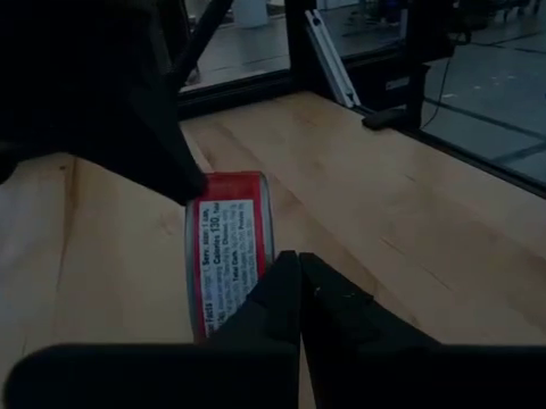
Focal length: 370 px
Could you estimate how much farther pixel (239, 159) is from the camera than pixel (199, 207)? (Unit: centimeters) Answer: In this image, pixel (239, 159) is behind pixel (199, 207) by roughly 22.5 centimetres.
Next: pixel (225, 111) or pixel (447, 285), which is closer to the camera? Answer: Of pixel (225, 111) and pixel (447, 285), the one in front from the camera's view is pixel (447, 285).
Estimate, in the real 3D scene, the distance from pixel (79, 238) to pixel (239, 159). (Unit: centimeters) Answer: A straight line from pixel (79, 238) to pixel (239, 159) would be 16.5 centimetres long.
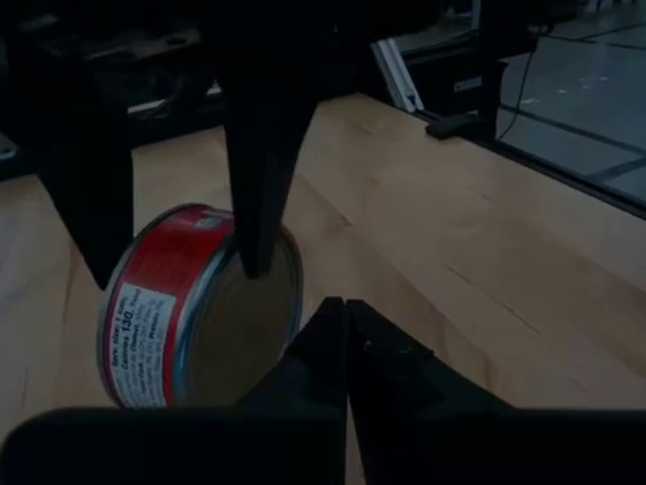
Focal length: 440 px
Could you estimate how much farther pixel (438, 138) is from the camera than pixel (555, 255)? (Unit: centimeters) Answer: In this image, pixel (438, 138) is behind pixel (555, 255) by roughly 15.2 centimetres.
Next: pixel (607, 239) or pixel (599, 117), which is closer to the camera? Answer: Of pixel (607, 239) and pixel (599, 117), the one in front from the camera's view is pixel (607, 239).
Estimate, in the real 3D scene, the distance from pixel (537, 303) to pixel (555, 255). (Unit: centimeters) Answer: A straight line from pixel (537, 303) to pixel (555, 255) would be 4.4 centimetres long.
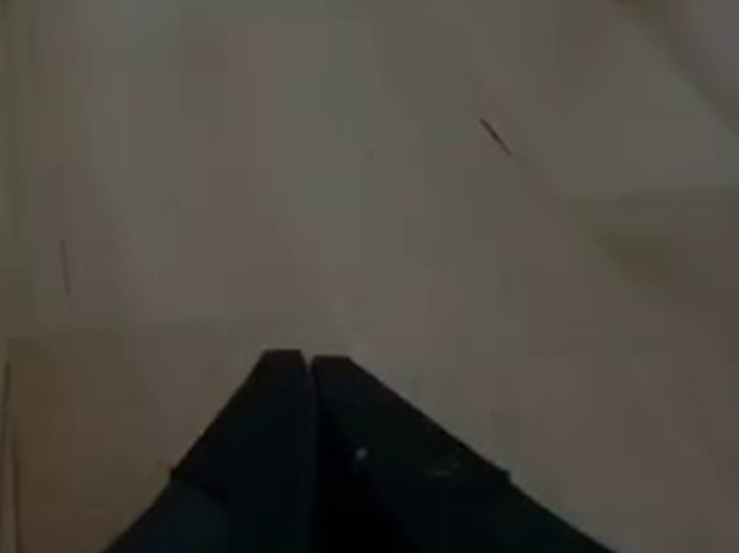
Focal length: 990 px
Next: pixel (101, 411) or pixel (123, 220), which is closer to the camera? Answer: Of pixel (101, 411) and pixel (123, 220), the one in front from the camera's view is pixel (101, 411).
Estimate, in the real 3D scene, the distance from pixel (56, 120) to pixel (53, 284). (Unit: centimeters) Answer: A straight line from pixel (56, 120) to pixel (53, 284) would be 4.1 centimetres long.
